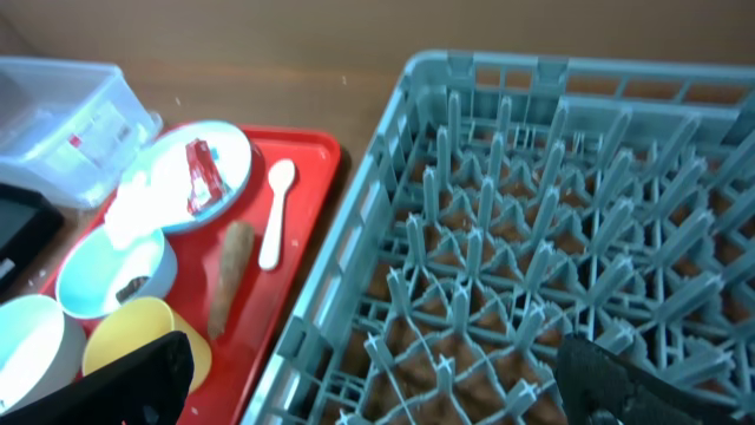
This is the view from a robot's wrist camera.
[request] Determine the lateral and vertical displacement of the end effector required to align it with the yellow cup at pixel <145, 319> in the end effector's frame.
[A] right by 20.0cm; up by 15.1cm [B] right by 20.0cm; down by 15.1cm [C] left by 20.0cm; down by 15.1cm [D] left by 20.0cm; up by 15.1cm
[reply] [C] left by 20.0cm; down by 15.1cm
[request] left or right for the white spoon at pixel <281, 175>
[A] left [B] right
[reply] [A] left
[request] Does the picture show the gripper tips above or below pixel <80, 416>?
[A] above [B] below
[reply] [A] above
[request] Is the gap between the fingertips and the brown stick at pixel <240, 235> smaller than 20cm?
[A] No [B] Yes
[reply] [A] No
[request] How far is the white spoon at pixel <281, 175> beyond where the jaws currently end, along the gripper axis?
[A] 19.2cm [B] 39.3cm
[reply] [B] 39.3cm
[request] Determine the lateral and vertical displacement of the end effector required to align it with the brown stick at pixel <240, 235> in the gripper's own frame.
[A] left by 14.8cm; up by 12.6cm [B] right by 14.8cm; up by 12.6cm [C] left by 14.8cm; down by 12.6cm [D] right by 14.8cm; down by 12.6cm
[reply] [C] left by 14.8cm; down by 12.6cm
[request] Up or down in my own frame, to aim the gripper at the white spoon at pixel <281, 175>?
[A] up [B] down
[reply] [B] down
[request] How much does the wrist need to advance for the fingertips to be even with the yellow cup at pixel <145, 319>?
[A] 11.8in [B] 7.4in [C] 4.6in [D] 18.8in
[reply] [B] 7.4in
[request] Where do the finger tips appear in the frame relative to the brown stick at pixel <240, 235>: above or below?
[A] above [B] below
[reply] [B] below
